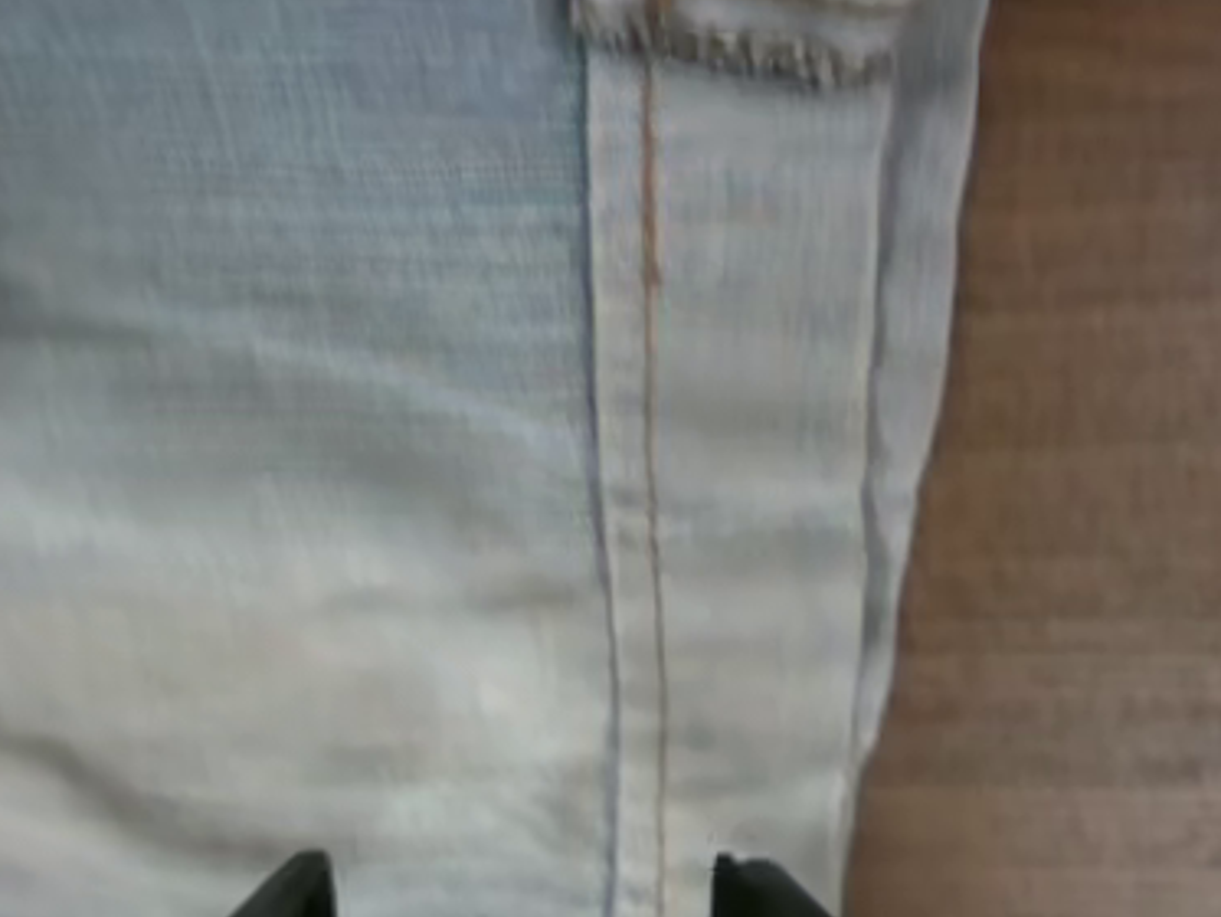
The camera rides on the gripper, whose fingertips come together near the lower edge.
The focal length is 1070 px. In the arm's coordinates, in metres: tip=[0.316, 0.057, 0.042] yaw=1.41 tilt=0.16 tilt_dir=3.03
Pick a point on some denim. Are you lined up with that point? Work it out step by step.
Denim: pixel (148, 528)
Going straight down, the gripper lands at: (554, 667)
Gap right in the picture ≈ -0.055 m
Gap up in the picture ≈ 0.018 m
Picture right, in the arm's axes = (cos(yaw), sin(yaw)) = (cos(1.41), sin(1.41)) = (0.160, 0.987)
Picture up, in the arm's axes = (-sin(yaw), cos(yaw)) = (-0.987, 0.160)
Move = gap right · picture right + gap up · picture up = -0.055 · (0.160, 0.987) + 0.018 · (-0.987, 0.160) = (-0.027, -0.051) m
Target = tip + move = (0.316, 0.057) + (-0.027, -0.051) = (0.289, 0.006) m
Length of the move = √((-0.027)² + (-0.051)²) = 0.058 m
Lined up (within 0.02 m)? 0.058 ≥ 0.02, so no
